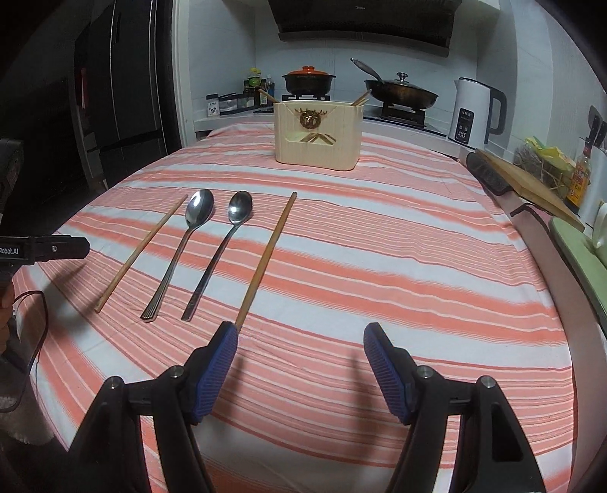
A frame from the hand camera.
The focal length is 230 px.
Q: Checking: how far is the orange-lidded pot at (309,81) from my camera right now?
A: Somewhere near 77.8 cm.
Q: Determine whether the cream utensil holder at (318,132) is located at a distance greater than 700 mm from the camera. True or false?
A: false
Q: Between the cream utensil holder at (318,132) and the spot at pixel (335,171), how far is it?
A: It's about 7.9 cm.
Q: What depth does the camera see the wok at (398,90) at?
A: 64.0 cm.
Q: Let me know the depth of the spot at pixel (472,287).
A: Depth: 18.7 cm.
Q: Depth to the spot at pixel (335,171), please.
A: About 40.2 cm from the camera.
